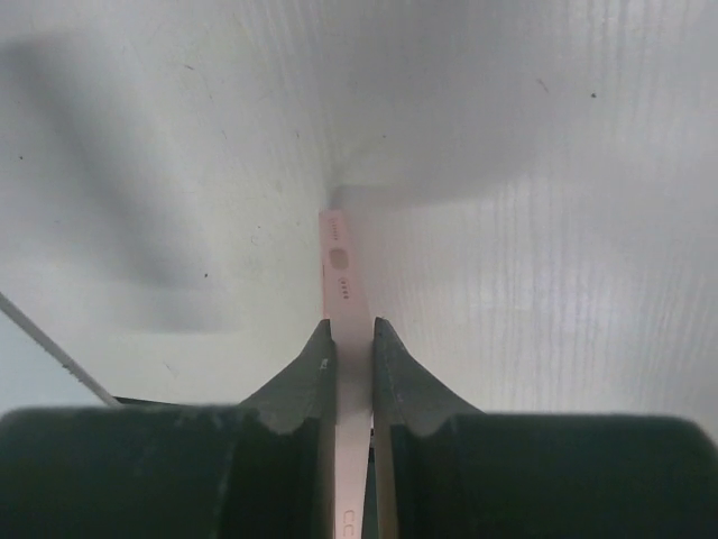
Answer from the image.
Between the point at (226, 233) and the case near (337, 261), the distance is 9.7 cm.
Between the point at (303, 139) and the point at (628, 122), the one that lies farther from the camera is the point at (303, 139).
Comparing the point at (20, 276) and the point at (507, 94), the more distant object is the point at (20, 276).
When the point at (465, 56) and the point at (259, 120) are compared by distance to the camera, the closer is the point at (465, 56).
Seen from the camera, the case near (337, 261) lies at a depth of 14.2 cm.
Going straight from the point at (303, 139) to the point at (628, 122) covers 11.6 cm.
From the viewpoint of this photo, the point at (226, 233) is 21.7 cm away.
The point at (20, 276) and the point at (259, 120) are 22.6 cm apart.
